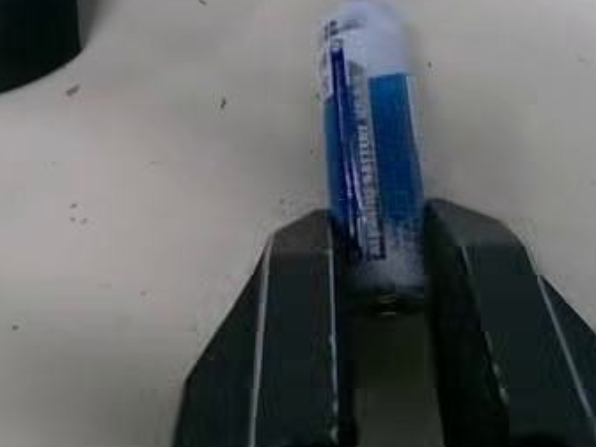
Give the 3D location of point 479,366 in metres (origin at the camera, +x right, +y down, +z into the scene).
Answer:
(0.017, 0.013, 0.067)

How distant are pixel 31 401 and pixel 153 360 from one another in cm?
1.6

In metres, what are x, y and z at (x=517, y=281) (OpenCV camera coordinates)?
(0.023, 0.006, 0.072)

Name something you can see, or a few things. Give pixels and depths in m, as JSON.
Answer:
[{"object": "blue-and-silver battery", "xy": [368, 139], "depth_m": 0.099}]

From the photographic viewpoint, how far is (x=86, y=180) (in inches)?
4.16

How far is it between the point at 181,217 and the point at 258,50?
0.032m

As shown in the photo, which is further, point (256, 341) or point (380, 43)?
point (380, 43)

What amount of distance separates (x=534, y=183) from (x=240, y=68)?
0.050 metres

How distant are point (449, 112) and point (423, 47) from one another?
14 mm

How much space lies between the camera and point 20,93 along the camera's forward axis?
4.44 inches

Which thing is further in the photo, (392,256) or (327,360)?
(392,256)

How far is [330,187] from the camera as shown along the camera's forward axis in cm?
10.0

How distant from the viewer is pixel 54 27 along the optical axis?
113 millimetres

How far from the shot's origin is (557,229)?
0.331 ft

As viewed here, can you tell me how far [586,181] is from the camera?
105 mm

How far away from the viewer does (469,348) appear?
0.230ft

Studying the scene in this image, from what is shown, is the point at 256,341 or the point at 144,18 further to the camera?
the point at 144,18

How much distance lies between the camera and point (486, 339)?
0.217 feet
